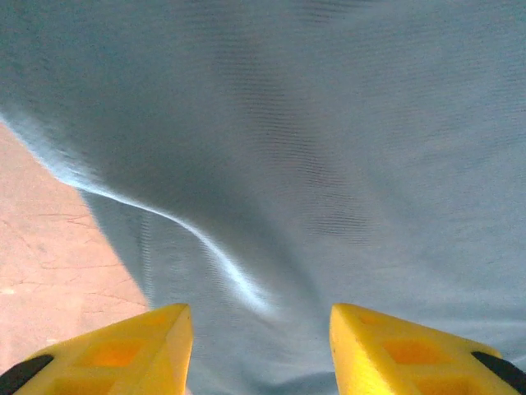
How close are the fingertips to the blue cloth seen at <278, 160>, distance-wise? 5.8 centimeters.
